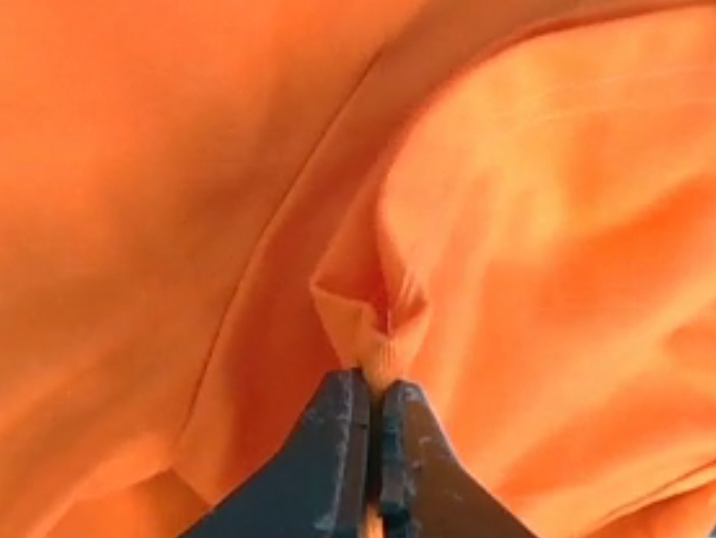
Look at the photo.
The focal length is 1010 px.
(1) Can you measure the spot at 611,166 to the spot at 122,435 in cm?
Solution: 11.1
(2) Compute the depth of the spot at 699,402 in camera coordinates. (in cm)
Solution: 24.4
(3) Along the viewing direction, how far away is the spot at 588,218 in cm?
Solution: 21.2
